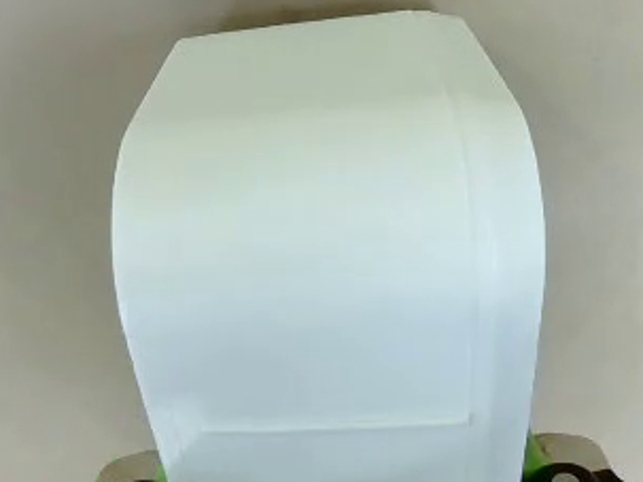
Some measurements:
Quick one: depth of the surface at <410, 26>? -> ~10.6 centimetres
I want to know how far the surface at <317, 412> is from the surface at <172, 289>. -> ~2.1 centimetres
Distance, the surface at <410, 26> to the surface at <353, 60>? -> ~1.7 centimetres
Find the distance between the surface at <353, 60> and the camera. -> ~9.4 centimetres
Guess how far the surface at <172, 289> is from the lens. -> ~7.9 centimetres
